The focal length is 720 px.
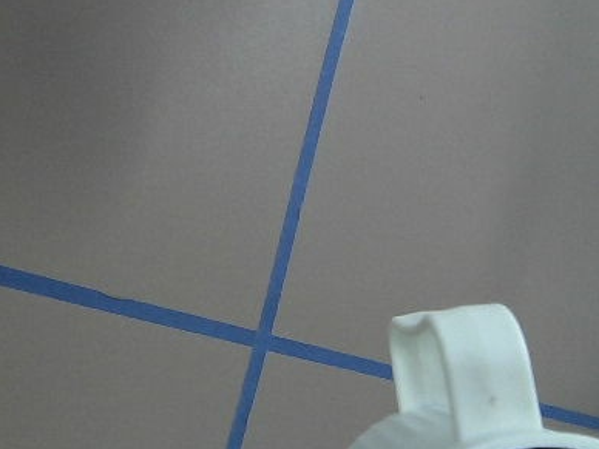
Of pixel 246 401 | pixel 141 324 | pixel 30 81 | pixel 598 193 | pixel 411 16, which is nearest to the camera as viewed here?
pixel 30 81

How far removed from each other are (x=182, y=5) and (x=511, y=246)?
289 mm

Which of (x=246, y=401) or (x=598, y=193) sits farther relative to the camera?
(x=598, y=193)

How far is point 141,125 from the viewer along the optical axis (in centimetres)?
40.5

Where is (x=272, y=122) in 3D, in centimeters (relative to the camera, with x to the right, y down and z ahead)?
(-1.7, -6.3, 44.3)

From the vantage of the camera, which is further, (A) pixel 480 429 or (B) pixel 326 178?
(B) pixel 326 178

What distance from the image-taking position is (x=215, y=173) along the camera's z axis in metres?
0.42

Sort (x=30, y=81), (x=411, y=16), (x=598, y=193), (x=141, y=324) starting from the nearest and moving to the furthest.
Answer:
1. (x=30, y=81)
2. (x=141, y=324)
3. (x=411, y=16)
4. (x=598, y=193)

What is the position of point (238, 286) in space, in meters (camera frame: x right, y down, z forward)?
(-0.037, 0.037, 0.430)

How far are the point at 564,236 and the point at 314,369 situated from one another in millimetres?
236

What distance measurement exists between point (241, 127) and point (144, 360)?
0.15 m

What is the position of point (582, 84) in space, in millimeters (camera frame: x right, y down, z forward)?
(223, -110, 568)

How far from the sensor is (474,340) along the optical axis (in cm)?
19.3

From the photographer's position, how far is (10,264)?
371 mm

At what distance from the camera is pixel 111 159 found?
1.302 feet

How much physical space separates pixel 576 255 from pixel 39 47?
0.41 meters

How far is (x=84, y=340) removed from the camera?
387 mm

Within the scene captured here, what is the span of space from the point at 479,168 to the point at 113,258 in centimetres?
26.9

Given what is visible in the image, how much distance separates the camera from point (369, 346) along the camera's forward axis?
472mm

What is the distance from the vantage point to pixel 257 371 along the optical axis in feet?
1.43

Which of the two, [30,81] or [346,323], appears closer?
[30,81]

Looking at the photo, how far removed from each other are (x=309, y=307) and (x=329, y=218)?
59 millimetres

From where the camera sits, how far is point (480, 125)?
520 millimetres
